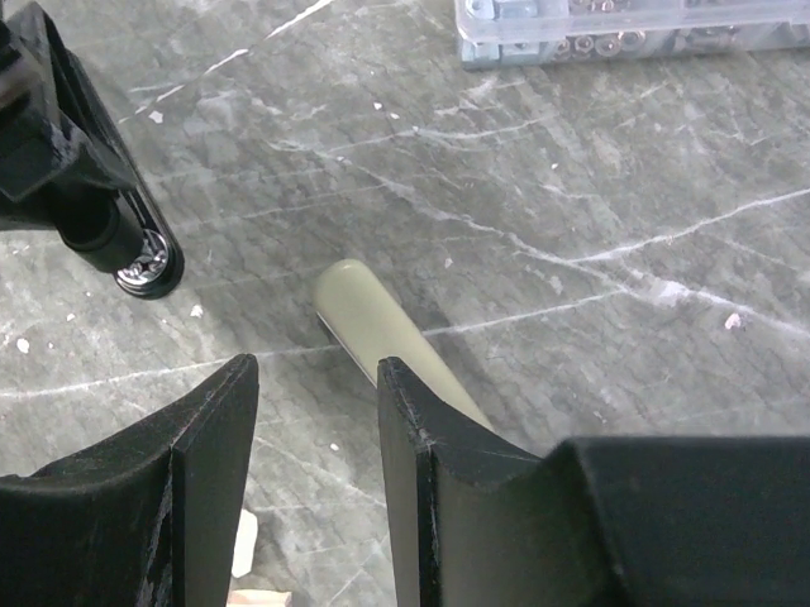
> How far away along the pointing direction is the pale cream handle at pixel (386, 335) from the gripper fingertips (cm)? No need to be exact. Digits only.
5
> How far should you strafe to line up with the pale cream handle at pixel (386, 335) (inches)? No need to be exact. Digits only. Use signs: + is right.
+1
